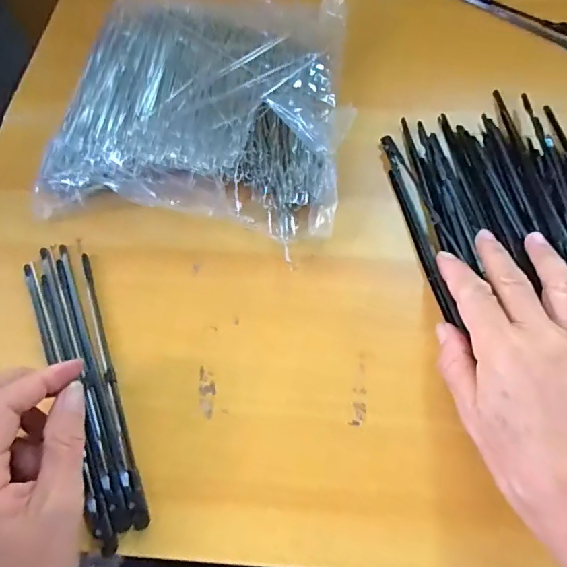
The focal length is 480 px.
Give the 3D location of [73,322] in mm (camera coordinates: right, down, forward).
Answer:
(-137, 25, 313)

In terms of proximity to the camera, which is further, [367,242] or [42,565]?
[367,242]

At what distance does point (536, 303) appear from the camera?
0.262 metres

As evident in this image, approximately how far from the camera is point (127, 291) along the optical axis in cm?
32.0

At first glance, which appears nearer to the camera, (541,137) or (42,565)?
(42,565)

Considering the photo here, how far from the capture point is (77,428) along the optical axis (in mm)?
259

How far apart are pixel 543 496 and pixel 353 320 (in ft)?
0.452

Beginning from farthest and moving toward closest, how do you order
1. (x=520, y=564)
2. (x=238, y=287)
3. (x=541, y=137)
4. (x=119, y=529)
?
1. (x=541, y=137)
2. (x=238, y=287)
3. (x=119, y=529)
4. (x=520, y=564)

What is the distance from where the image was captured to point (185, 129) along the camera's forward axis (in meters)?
0.341

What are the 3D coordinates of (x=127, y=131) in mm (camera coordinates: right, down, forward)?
(-113, -111, 338)

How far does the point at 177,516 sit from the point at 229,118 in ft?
0.866

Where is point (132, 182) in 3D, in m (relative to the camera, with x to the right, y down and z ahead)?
(-0.103, -0.070, 0.322)

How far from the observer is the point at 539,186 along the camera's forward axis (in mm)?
329

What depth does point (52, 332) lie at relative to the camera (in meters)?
0.309

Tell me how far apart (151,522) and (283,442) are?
0.081 meters

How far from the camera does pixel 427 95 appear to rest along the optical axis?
1.282 ft

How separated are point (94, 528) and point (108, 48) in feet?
1.142

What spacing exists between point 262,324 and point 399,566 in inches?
5.87

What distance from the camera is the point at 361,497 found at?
0.266 metres

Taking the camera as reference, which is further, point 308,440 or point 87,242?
point 87,242

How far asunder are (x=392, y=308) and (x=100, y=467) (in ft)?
0.653

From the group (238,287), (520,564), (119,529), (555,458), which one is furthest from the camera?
(238,287)

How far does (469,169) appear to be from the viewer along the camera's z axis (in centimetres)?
34.6
